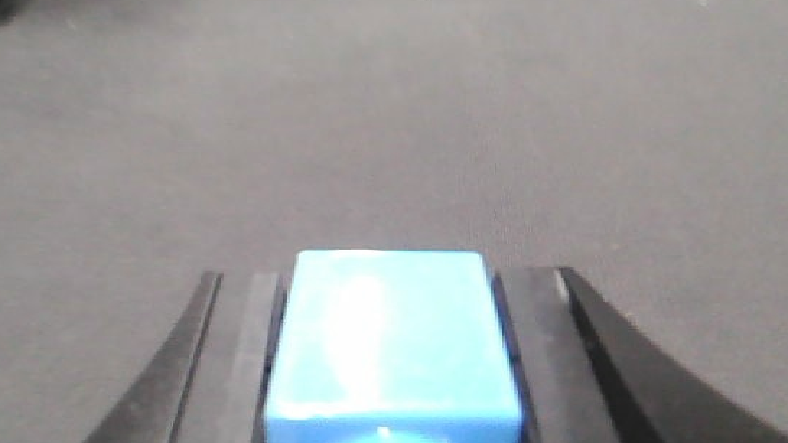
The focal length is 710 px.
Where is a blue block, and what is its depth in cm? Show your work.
Location: (393, 400)
Edges: (272, 373), (511, 373)
Span in the image = 511 − 272 = 239 px
Real span ≈ 2.9 cm
Depth = focal length × real span / span in the image = 710 × 2.9 / 239 = 8.6 cm
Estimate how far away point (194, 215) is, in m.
0.522
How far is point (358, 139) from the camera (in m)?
0.586
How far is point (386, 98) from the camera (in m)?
0.633
